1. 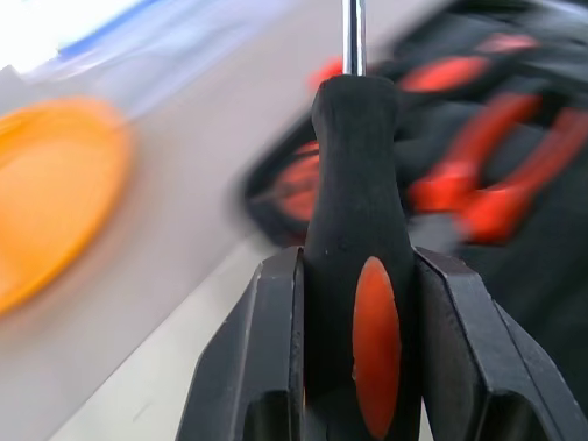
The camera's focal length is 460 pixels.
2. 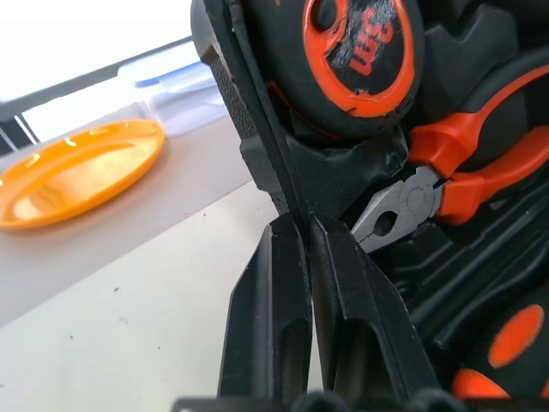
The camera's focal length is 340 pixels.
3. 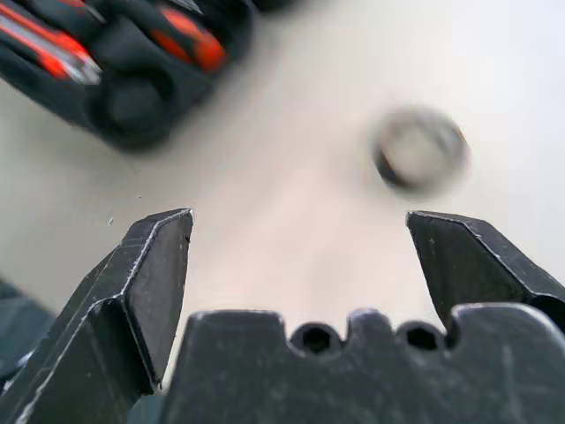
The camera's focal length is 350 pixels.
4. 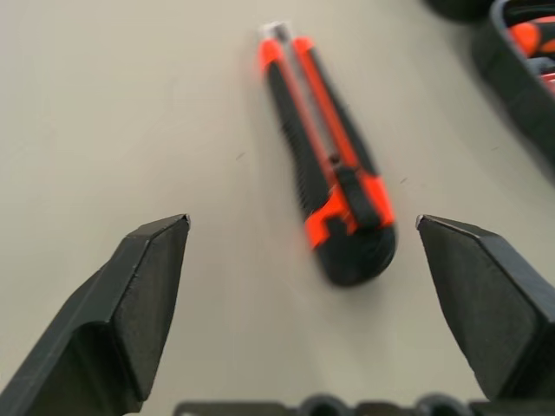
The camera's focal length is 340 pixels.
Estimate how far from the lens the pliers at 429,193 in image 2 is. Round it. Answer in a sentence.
It's 13 cm away.
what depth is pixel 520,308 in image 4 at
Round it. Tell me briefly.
6 cm, roughly.
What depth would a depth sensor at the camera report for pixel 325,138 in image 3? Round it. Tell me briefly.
Estimated at 23 cm.
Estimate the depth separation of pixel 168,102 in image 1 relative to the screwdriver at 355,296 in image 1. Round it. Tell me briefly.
29 cm more distance.
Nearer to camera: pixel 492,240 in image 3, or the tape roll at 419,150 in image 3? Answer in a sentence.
It's pixel 492,240 in image 3.
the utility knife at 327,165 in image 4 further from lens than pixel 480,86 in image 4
no
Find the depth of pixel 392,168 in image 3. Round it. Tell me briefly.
Somewhere near 22 cm.
